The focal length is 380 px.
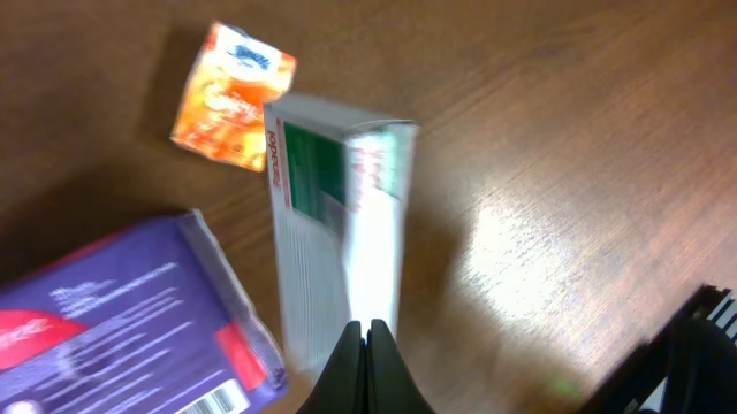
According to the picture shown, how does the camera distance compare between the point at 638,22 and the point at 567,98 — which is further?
the point at 638,22

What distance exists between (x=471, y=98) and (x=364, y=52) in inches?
3.76

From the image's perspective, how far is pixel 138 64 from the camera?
8.83 inches

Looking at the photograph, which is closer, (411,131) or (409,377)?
(409,377)

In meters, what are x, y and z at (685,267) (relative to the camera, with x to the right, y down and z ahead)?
(0.343, 0.065, 0.401)

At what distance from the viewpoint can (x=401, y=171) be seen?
284mm

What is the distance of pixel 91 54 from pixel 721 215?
607mm

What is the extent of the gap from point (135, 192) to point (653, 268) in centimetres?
47.1

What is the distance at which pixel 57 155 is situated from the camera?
0.693ft

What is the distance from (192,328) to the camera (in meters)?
0.18

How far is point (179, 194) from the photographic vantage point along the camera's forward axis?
0.23 metres

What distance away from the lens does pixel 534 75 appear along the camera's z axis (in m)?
0.33

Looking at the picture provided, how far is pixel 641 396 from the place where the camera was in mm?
356

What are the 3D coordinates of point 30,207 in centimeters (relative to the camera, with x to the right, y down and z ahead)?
(-19.0, 0.0, 20.7)

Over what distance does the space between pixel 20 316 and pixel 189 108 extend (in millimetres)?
125

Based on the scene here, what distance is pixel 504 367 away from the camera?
12.66 inches

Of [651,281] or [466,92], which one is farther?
[651,281]

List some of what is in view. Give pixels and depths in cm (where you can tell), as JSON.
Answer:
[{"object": "purple pack", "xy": [115, 334], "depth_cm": 17.3}, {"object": "green-and-white box", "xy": [340, 230]}, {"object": "small orange box", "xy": [232, 98], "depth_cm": 21.7}]
